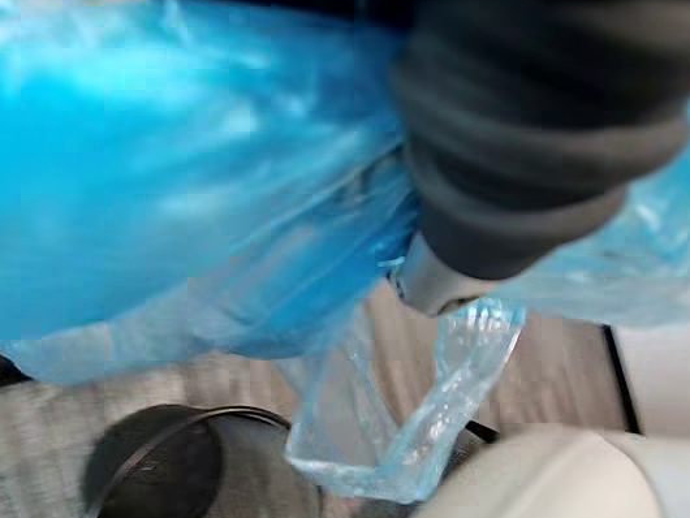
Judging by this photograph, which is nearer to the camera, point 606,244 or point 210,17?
point 210,17

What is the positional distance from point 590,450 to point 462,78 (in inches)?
30.22

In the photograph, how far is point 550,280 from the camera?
125mm

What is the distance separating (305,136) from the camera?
6.3cm

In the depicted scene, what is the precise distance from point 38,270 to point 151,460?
0.59 metres

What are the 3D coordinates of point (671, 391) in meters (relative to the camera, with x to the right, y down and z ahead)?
(1.076, 0.435, 1.229)

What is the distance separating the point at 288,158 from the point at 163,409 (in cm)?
58.8

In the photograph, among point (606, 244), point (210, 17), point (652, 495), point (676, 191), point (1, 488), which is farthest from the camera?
point (652, 495)

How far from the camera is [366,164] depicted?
0.07 m

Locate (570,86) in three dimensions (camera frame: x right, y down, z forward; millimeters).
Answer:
(26, -20, 44)

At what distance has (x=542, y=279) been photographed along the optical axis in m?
0.12

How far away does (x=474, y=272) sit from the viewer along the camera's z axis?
85 mm

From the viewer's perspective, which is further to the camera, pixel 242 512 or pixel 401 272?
pixel 242 512

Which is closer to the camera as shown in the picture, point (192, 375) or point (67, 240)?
point (67, 240)

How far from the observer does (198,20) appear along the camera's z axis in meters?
0.06

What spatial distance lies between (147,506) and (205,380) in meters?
0.17

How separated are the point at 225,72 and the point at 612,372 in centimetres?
168.1

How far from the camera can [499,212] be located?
65mm

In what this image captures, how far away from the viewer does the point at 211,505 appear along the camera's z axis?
22.86 inches

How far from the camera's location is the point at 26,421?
0.48m

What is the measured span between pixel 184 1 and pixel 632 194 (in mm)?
103

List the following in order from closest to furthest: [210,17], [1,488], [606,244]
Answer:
1. [210,17]
2. [606,244]
3. [1,488]

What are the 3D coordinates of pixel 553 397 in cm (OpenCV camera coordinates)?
(66.6, 43.9, 120.6)
